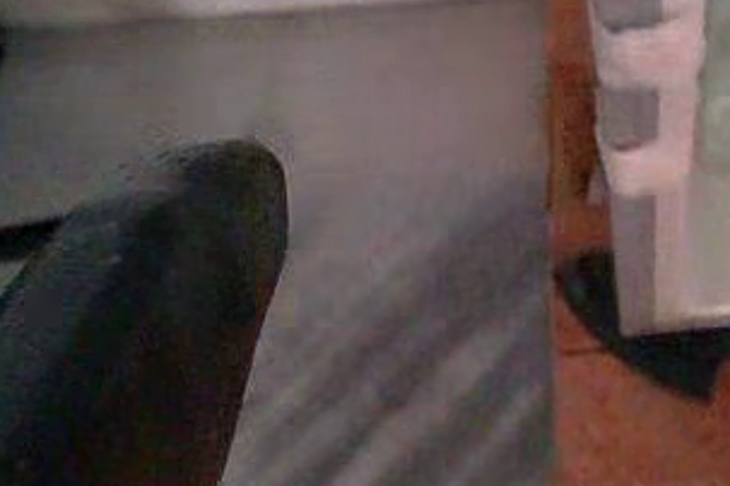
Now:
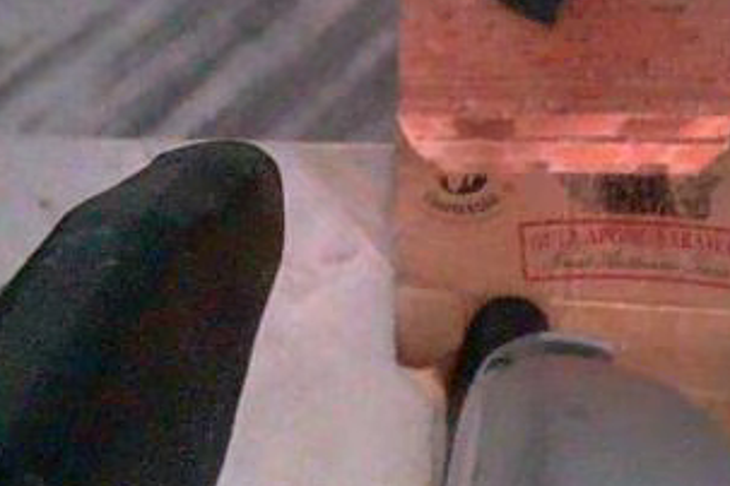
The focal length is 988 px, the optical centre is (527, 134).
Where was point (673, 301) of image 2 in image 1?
out of view
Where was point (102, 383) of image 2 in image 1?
on the gripper
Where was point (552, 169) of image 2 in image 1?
out of view
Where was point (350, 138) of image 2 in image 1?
out of view
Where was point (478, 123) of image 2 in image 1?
out of view
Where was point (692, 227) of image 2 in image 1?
out of view
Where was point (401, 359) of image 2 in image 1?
out of view
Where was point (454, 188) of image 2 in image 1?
out of view
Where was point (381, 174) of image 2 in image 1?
out of view
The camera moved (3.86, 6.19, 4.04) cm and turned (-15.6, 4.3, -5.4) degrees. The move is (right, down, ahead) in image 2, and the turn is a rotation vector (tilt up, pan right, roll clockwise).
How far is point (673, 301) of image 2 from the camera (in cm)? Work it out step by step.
Match in image 1: out of view, so can't triangulate
Estimated depth: about 69.2 cm
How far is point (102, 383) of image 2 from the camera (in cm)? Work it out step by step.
Match in image 1: it moves with the camera, so can't triangulate
Estimated depth: about 6.4 cm
